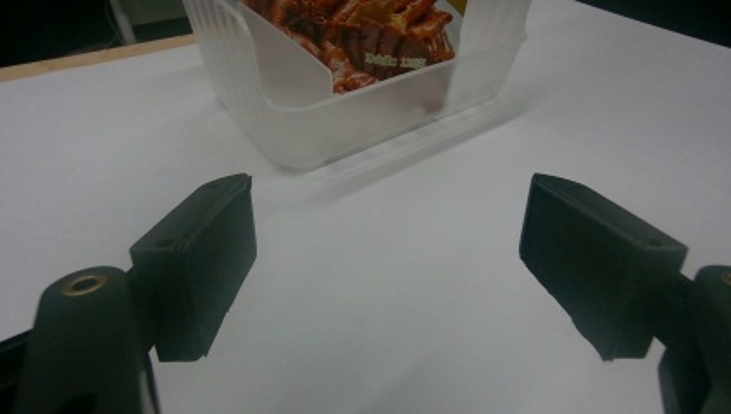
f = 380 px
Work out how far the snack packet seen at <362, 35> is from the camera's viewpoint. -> Depth: 267 millimeters.
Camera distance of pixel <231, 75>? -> Approximately 232 millimeters.
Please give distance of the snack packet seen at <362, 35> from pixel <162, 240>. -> Straight line: 237 millimeters.
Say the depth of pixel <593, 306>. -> Pixel <593, 306> sits about 80 millimeters away.
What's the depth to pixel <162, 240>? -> 72 millimeters.
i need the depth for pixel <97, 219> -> Pixel <97, 219> sits about 204 millimeters away.
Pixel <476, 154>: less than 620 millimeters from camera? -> Yes.
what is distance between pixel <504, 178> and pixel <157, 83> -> ~287 millimeters
